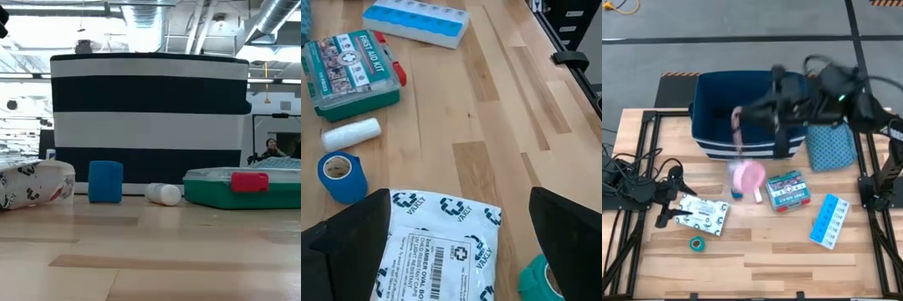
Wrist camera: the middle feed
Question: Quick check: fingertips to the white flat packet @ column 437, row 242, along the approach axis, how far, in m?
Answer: Roughly 0.11 m.

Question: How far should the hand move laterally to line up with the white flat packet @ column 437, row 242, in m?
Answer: It comes to 0.01 m to the left.

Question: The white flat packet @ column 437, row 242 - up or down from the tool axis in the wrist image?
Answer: Needs to go down.

